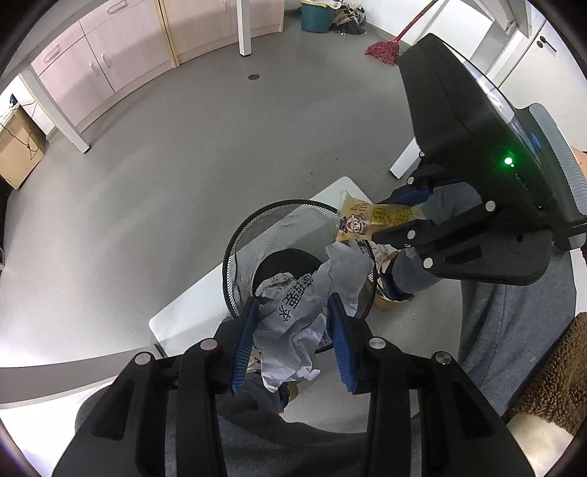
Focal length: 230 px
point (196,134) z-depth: 0.766 m
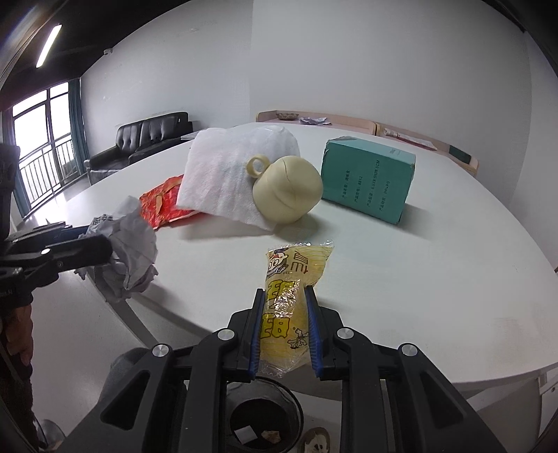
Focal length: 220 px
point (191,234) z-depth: 0.201 m
